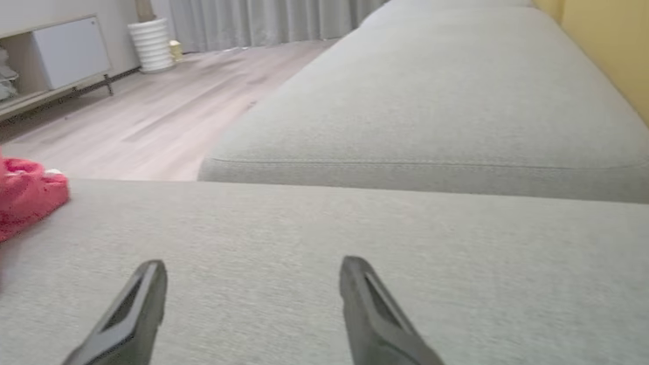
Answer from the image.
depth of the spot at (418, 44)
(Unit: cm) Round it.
~90 cm
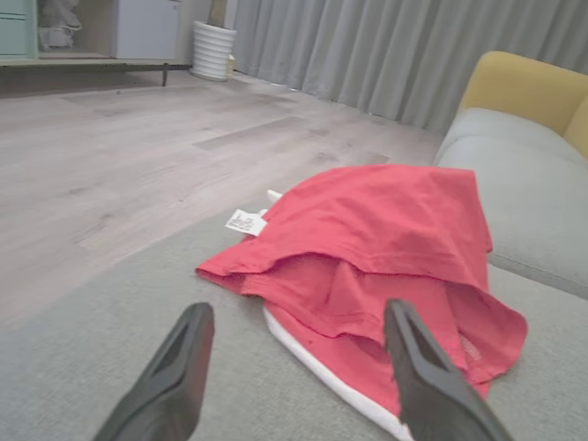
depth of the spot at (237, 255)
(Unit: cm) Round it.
~35 cm
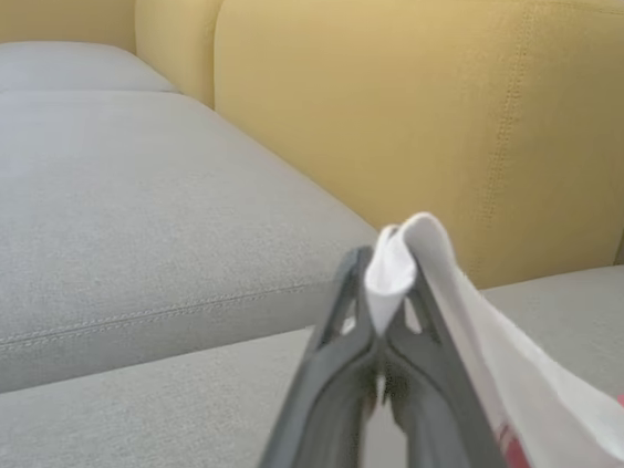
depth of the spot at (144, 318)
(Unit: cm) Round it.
~53 cm
